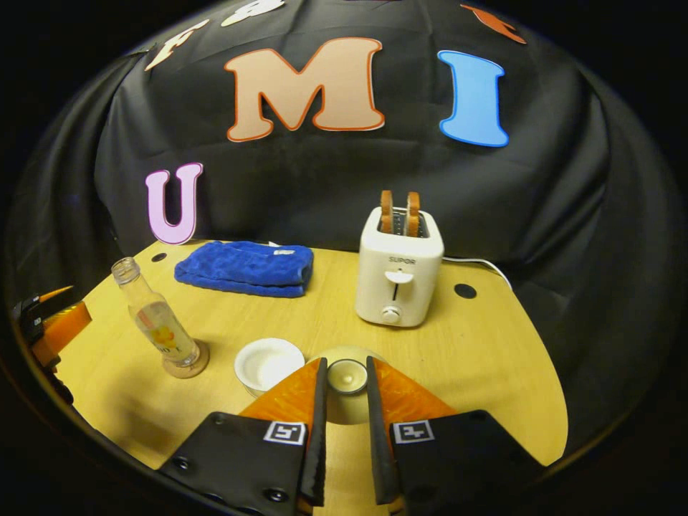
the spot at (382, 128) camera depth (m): 0.425
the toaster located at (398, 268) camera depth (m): 0.308
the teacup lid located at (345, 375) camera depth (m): 0.124
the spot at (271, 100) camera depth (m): 0.397
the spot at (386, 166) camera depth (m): 0.475
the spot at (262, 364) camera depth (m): 0.263
